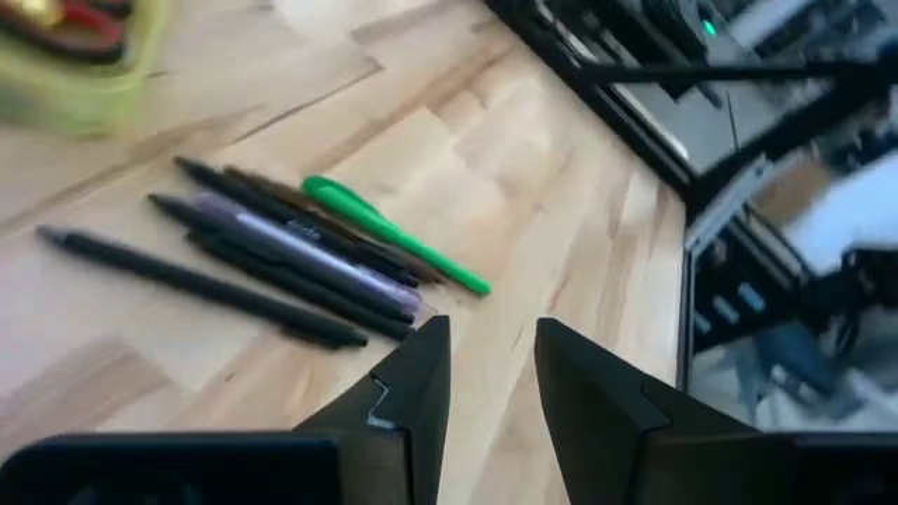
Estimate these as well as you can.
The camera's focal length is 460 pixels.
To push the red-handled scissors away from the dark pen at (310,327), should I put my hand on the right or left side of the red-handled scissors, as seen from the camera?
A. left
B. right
B
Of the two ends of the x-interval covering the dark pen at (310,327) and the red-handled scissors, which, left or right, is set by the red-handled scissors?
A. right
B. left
B
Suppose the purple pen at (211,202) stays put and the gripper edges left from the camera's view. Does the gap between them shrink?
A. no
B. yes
B
